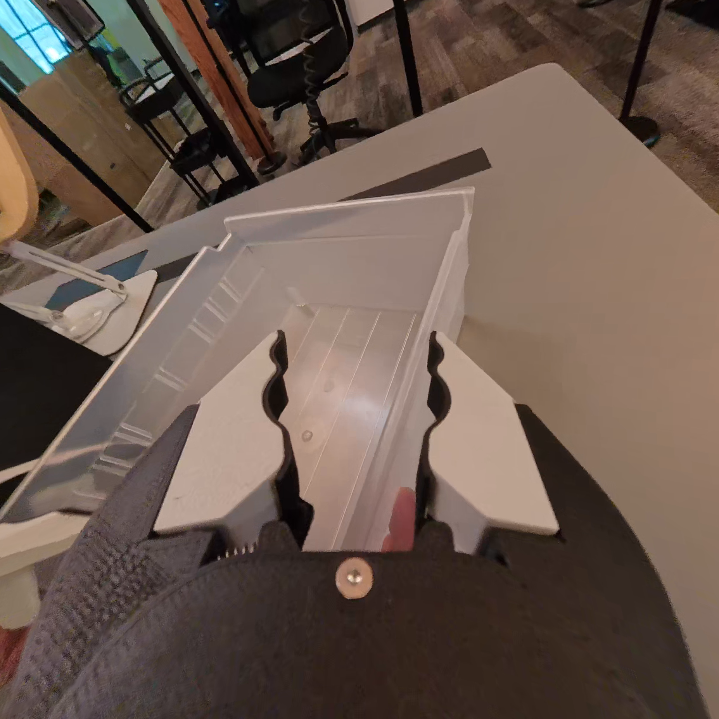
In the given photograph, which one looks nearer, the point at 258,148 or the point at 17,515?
the point at 17,515

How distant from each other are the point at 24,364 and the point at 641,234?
530mm

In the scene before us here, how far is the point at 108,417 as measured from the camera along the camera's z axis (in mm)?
209

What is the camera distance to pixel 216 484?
0.220 feet

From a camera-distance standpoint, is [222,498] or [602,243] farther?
[602,243]

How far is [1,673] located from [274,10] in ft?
7.584

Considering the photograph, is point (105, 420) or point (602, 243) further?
point (602, 243)

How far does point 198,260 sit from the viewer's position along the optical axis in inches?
9.90

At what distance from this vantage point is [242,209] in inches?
20.53

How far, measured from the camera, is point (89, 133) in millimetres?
2685

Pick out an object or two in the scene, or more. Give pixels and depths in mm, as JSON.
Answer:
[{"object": "black tape strip", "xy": [429, 175], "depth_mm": 379}, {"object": "black cabinet", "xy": [26, 372], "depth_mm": 284}, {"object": "drawer", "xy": [349, 264], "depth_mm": 261}, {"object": "table", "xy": [590, 312], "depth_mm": 221}, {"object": "office chair", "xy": [285, 80], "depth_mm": 1479}]

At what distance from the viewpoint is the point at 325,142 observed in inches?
70.34

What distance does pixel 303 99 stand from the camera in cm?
161.0

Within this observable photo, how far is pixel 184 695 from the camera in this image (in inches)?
1.50

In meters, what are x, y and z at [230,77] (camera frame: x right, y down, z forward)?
(-0.830, -1.818, 2.030)

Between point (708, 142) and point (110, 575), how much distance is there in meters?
1.780

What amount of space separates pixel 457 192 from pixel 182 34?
110.20 inches

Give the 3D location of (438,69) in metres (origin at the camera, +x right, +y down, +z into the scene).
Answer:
(0.546, -2.010, 2.185)
